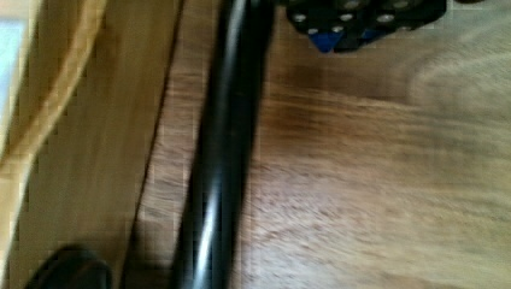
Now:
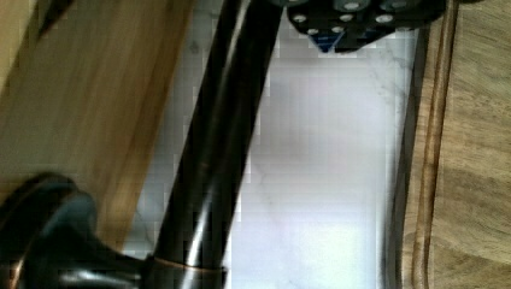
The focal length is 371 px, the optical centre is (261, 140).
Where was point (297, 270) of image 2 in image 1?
out of view
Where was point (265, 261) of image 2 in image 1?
out of view
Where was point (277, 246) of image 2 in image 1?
out of view
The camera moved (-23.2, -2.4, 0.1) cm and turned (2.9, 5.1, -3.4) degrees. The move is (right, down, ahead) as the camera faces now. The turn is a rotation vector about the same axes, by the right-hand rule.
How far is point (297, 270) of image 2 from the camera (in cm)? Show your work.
Match in image 1: out of view, so can't triangulate
Estimated depth ~ 20.0 cm
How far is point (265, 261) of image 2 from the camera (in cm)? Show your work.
Match in image 1: out of view, so can't triangulate
Estimated depth ~ 20.0 cm
